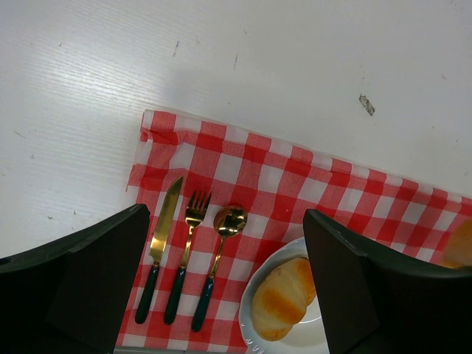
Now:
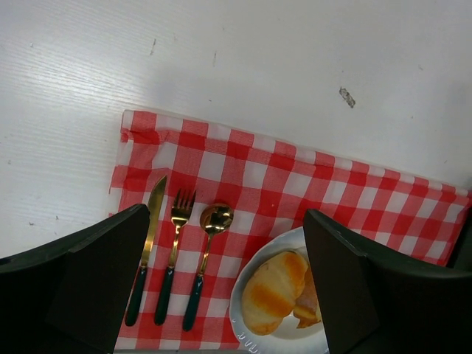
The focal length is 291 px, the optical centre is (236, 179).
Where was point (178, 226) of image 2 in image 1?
[191, 226]
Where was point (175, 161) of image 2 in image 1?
[192, 162]
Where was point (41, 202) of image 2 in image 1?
[60, 197]
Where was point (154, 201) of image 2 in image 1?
[168, 201]
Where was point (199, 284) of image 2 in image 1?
[210, 285]
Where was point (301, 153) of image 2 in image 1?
[317, 159]
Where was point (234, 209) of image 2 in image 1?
[248, 212]
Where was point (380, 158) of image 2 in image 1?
[398, 167]
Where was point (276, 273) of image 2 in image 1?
[288, 279]
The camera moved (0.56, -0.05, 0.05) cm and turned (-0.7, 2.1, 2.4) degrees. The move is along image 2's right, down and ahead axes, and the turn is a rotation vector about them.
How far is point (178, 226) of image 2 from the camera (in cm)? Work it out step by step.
Same point in image 1: (191, 226)
Lens distortion: small
Without the rotation = (191, 226) rotated by (0.7, -2.1, -2.4) degrees = (182, 225)
Disparity in x = 182 - 178 = 4 px, too small to triangulate
Depth by eye ≈ 34.6 cm
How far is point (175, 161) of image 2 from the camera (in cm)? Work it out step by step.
Same point in image 1: (192, 162)
Lens distortion: small
Without the rotation = (192, 162) rotated by (0.7, -2.1, -2.4) degrees = (180, 160)
Disparity in x = 180 - 175 = 5 px, too small to triangulate
Depth by eye ≈ 32.0 cm
